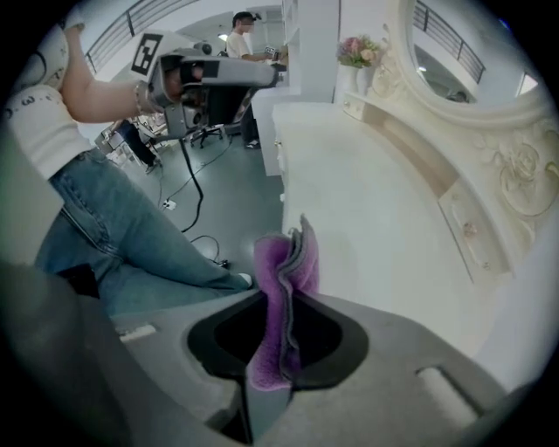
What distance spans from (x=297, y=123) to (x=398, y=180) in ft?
1.054

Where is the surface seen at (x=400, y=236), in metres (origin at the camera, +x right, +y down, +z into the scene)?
(0.166, 0.017, 0.146)

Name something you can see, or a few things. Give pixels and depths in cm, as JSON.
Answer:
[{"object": "cloth", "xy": [286, 271], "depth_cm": 10.2}, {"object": "pale tabletop", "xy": [367, 200], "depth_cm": 17.8}]

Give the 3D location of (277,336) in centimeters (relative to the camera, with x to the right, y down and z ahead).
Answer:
(-0.3, 9.1, 8.8)

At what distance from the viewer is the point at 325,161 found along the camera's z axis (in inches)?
8.99

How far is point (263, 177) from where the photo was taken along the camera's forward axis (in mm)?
1379

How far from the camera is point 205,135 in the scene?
2047 mm

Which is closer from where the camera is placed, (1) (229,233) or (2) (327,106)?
(2) (327,106)

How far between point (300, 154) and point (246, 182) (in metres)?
1.235

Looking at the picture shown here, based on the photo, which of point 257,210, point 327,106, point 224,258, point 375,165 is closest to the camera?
point 375,165

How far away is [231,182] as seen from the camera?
4.547 feet

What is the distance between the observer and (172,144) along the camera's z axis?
7.542 ft

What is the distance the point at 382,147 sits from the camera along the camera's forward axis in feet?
0.878

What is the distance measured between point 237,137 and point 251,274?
2246 mm

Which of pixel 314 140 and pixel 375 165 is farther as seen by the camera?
pixel 314 140

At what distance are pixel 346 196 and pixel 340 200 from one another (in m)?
0.014

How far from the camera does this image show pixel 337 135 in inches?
11.51

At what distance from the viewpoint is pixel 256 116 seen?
84.4cm
